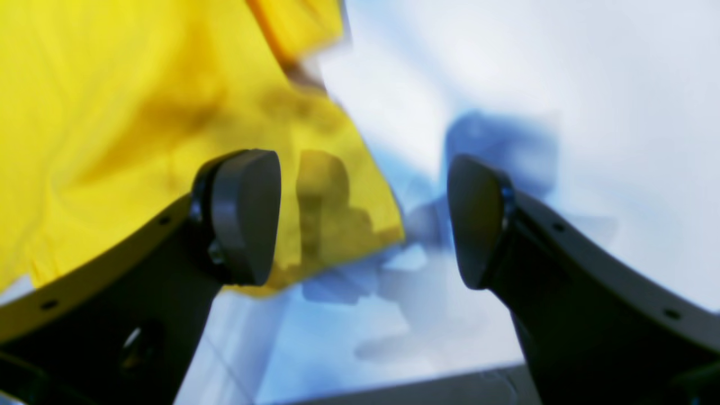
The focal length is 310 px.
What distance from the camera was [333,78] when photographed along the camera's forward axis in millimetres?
124

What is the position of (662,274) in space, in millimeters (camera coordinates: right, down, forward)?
(134, 32, 136)

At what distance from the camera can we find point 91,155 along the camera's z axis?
155 mm

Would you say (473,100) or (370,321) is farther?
(370,321)

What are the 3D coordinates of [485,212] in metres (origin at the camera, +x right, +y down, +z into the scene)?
(0.032, 0.003, 0.080)

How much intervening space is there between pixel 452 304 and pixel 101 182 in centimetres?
19.5

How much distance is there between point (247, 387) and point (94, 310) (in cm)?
19.6

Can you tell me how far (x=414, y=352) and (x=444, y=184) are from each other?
10.3cm

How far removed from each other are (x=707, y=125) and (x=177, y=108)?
212mm

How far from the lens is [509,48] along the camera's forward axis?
0.364 feet

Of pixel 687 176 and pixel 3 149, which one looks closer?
pixel 687 176

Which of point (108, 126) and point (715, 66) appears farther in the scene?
point (108, 126)

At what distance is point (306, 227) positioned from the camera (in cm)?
15.4

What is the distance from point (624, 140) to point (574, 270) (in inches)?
3.63

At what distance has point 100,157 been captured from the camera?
15.5 cm

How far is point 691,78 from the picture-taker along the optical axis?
0.106 meters

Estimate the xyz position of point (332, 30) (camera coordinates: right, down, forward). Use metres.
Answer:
(-0.011, -0.065, 0.117)

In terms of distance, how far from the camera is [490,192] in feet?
0.256

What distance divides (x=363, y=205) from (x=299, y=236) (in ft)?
0.125

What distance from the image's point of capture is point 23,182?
17.0 cm

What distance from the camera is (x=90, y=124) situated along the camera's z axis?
0.486 ft
